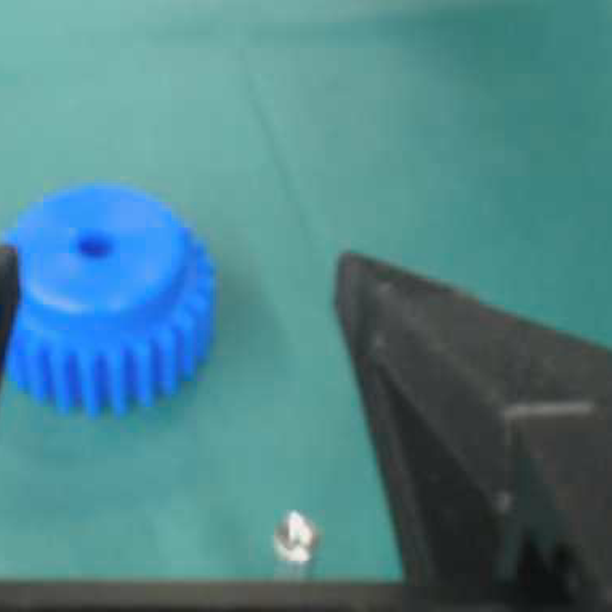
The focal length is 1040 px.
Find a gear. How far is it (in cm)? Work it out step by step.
Pixel: (106, 297)
Opposite edges: (110, 411), (113, 185)
Span in the image = √((113 - 110)² + (411 - 185)²) = 226 px
Actual span ≈ 7.8 cm
Depth = focal length · actual span / span in the image = 1040 · 7.8 / 226 = 35.9 cm
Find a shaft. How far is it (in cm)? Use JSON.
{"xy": [293, 535], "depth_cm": 26.9}
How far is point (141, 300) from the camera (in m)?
0.329
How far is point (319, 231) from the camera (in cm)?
41.1
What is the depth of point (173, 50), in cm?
49.8
